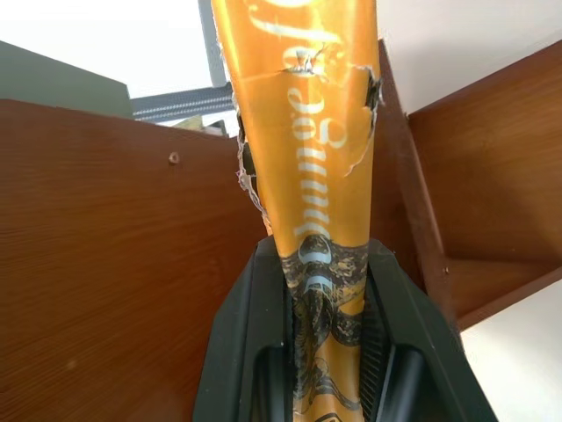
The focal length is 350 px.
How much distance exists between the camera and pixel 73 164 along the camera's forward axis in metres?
0.144

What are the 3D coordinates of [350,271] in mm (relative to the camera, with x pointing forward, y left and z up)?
(64, -13, -10)

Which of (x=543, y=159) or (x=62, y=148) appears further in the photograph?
(x=543, y=159)

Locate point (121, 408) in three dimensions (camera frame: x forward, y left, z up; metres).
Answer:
(0.137, 0.064, -0.077)

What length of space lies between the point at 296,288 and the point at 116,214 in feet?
0.397

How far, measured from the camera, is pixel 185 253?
0.191 m

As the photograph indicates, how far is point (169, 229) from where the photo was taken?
185 millimetres

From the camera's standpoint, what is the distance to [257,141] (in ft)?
0.194

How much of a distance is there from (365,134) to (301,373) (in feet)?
0.159

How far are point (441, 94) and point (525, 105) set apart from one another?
3.43 inches

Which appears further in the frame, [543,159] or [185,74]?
[185,74]

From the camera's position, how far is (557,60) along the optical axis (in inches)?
9.35

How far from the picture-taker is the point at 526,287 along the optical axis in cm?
24.2

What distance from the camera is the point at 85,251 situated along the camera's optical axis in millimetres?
140

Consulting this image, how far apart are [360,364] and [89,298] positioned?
114mm

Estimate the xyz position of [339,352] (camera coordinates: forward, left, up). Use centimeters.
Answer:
(6.9, -1.2, -2.8)

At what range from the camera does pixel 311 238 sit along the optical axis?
6.3cm

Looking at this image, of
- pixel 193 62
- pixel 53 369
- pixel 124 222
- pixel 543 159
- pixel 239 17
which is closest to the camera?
pixel 239 17

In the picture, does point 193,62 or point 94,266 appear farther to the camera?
point 193,62

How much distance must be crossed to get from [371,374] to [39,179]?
0.136 m

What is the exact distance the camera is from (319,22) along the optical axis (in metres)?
0.055

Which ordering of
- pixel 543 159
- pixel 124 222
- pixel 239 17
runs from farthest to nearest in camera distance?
pixel 543 159, pixel 124 222, pixel 239 17
